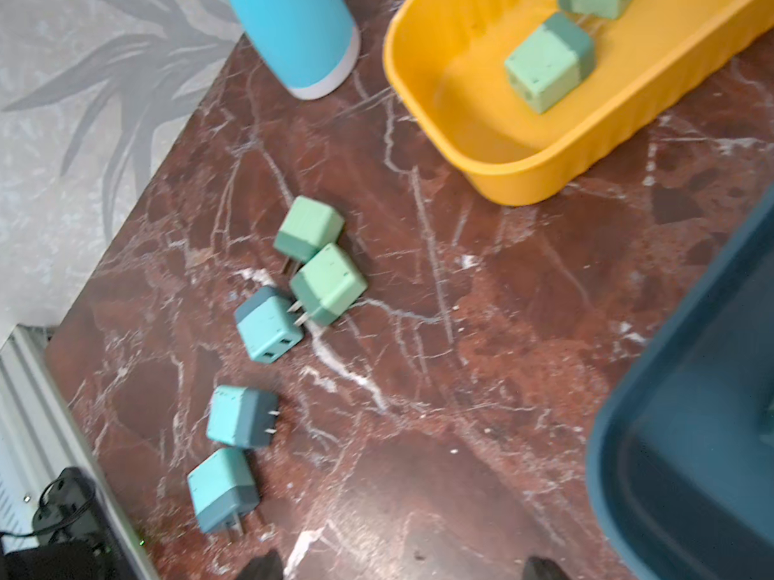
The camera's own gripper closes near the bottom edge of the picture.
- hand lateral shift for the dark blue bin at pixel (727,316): right: 0.18 m
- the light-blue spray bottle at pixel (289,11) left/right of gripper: left
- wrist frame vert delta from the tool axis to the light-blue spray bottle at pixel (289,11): up: 0.15 m
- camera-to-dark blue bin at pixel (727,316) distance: 0.24 m
